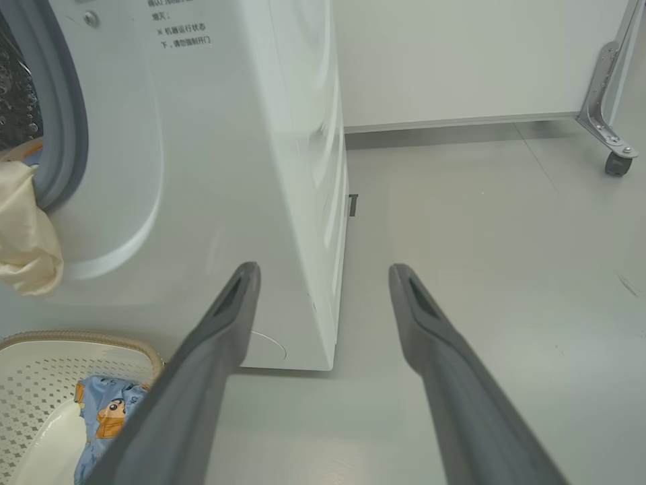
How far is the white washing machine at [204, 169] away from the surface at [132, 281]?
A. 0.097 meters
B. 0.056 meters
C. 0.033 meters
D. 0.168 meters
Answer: D. 0.168 meters
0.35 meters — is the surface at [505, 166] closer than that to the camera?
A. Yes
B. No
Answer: B. No
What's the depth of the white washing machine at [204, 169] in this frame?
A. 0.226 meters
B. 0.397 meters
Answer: A. 0.226 meters
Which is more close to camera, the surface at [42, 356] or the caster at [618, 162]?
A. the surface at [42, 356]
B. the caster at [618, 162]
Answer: A. the surface at [42, 356]
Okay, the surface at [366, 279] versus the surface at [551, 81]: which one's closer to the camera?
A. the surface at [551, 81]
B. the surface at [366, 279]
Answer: B. the surface at [366, 279]
